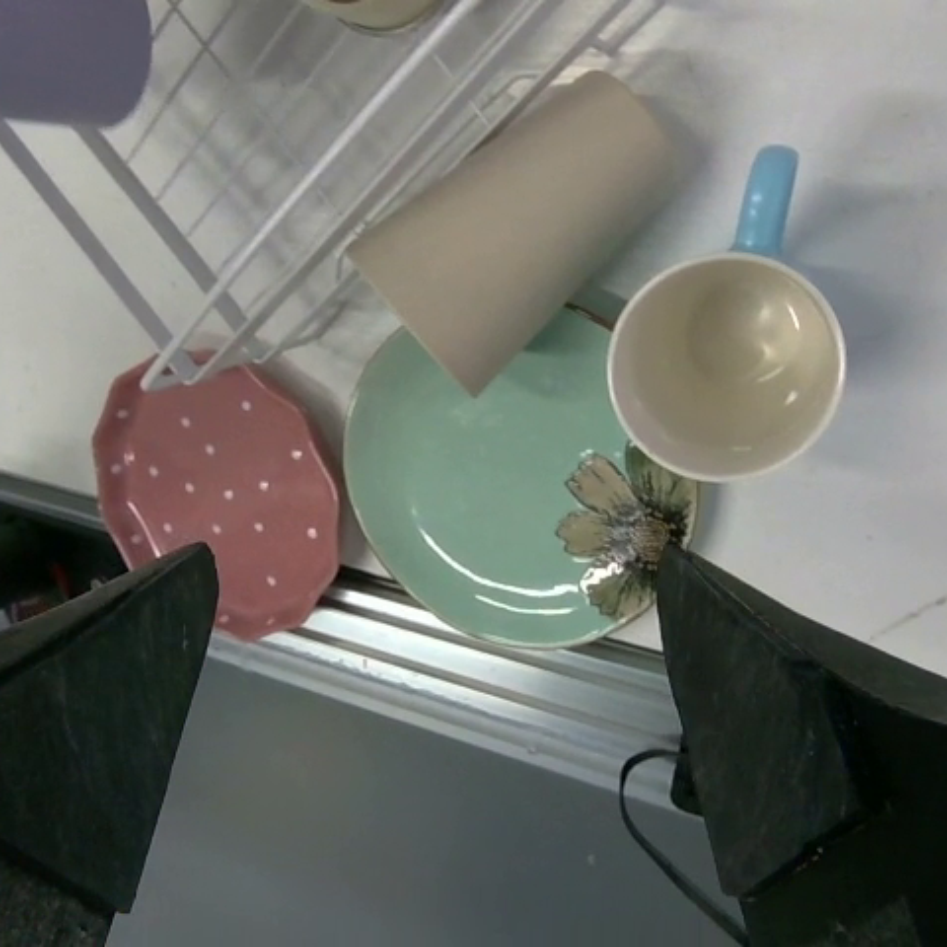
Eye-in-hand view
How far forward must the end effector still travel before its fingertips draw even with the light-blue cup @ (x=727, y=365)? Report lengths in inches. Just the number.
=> 7.6
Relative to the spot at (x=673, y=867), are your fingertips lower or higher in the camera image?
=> higher
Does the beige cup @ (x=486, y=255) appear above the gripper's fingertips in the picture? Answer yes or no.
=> yes
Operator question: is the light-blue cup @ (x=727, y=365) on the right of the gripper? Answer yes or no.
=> yes
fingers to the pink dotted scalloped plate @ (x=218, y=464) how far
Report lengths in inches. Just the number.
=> 15.3
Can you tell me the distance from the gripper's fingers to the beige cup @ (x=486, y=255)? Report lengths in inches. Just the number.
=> 7.6
